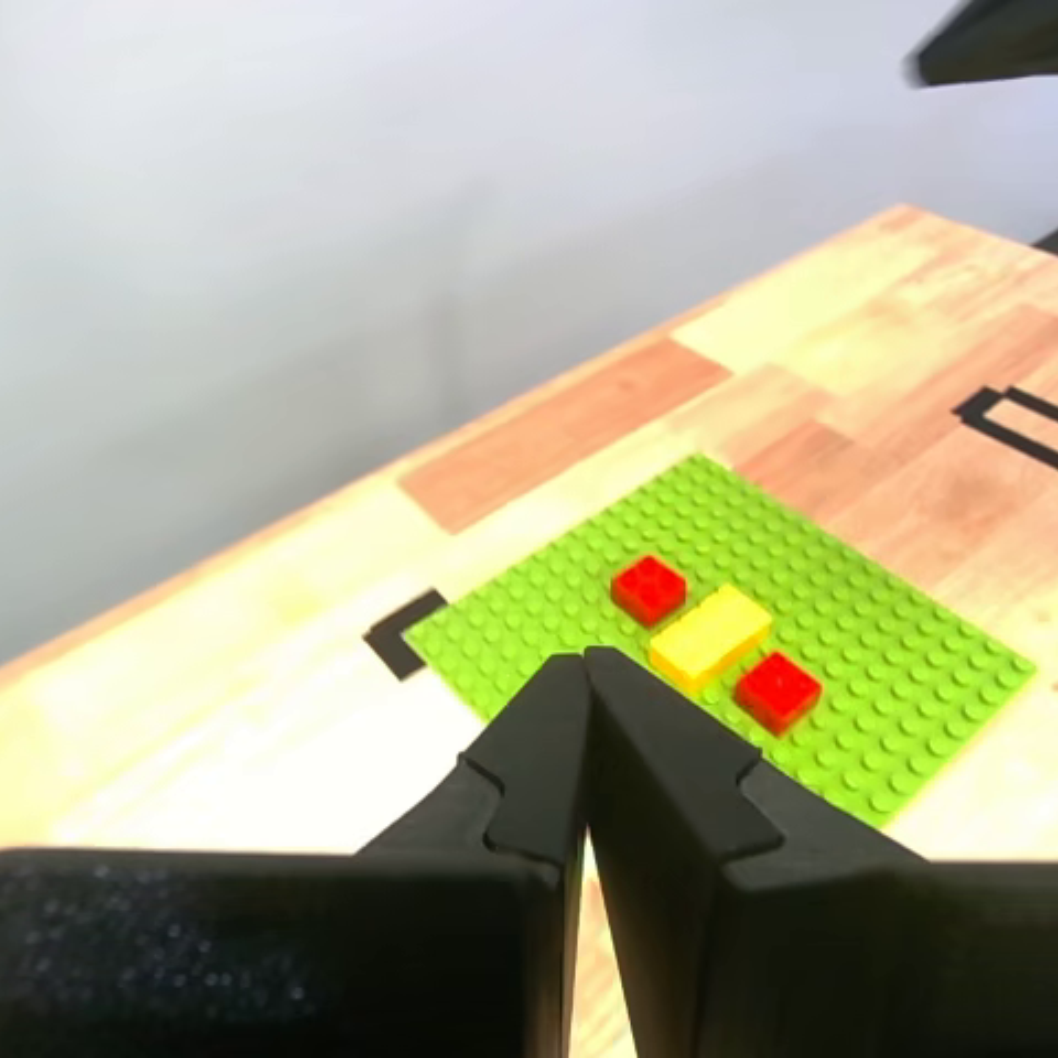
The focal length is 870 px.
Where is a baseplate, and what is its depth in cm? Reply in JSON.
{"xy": [915, 677], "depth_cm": 47.1}
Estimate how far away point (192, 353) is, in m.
1.064
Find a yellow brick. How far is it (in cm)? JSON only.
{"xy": [724, 627], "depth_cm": 48.4}
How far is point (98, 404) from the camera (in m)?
1.021
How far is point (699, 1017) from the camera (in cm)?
6.2
